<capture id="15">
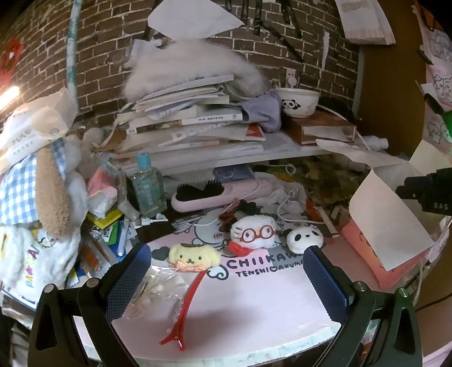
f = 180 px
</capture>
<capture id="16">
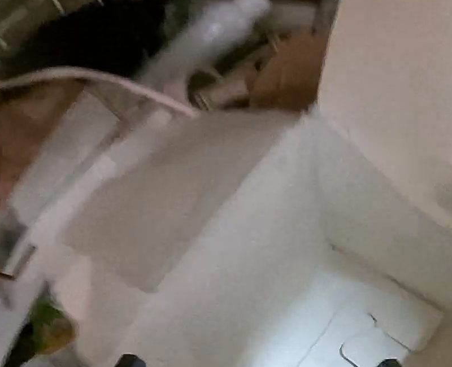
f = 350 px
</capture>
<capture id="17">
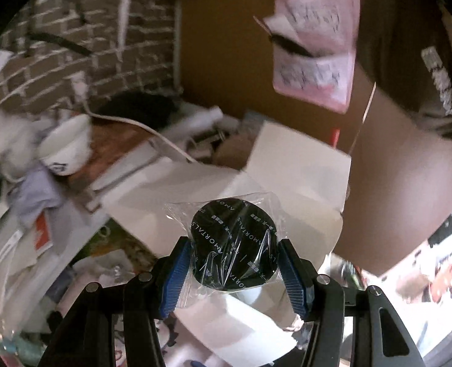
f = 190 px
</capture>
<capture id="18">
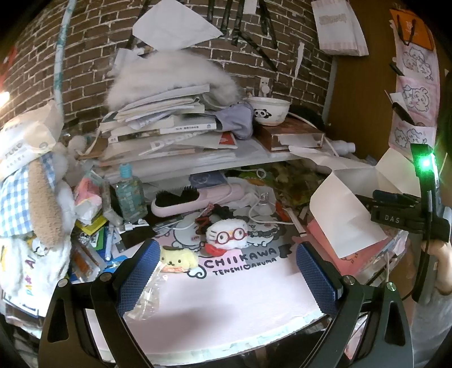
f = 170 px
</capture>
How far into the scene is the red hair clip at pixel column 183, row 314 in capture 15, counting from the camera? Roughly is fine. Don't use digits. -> Sixteen centimetres.
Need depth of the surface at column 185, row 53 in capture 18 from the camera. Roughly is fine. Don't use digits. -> Thirty-seven centimetres.
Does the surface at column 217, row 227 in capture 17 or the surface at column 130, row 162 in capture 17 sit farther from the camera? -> The surface at column 130, row 162 in capture 17.
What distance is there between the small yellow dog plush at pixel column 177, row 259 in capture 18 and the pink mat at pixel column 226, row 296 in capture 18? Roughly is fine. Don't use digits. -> Nine centimetres.
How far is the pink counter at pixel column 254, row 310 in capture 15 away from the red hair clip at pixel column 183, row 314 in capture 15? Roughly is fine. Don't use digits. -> Eight centimetres.
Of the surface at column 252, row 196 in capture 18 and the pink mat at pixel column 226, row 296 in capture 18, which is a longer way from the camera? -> The surface at column 252, row 196 in capture 18.
